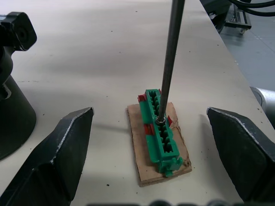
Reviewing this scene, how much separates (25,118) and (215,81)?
130mm

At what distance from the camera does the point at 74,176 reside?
0.075m

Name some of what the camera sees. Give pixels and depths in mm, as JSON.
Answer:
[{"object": "small green-and-brown block", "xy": [159, 146], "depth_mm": 80}]

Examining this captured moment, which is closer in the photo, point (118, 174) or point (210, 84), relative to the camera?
point (118, 174)

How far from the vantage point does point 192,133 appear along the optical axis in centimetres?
10.0

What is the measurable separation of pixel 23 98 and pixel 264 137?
118mm

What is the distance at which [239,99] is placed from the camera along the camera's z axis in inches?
4.58

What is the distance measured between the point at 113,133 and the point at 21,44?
0.063 meters

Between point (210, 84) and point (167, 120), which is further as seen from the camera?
point (210, 84)

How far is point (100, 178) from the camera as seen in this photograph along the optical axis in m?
0.083

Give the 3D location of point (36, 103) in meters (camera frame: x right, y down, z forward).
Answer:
(-0.070, 0.000, 0.117)

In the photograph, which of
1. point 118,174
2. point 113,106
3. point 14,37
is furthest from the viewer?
point 113,106

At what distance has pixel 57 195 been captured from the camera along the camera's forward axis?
63 millimetres

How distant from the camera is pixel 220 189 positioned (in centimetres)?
7.9

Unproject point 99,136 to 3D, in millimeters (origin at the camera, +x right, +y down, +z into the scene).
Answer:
(-22, 20, 100)

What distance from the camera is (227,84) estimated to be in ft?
0.418

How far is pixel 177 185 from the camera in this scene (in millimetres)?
81

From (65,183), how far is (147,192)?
0.124ft
